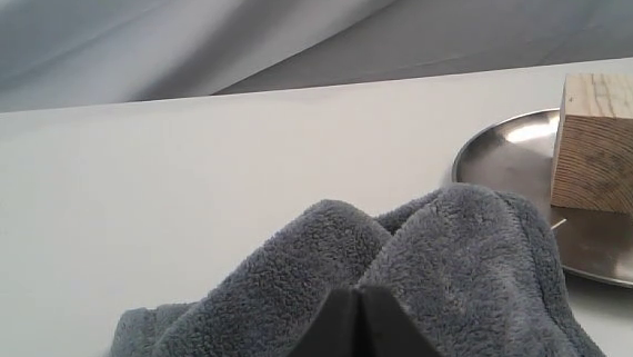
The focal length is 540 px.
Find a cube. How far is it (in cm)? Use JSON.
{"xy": [614, 144], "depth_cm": 38.8}
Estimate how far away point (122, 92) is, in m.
1.006
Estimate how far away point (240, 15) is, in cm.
93.6
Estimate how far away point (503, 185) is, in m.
0.458
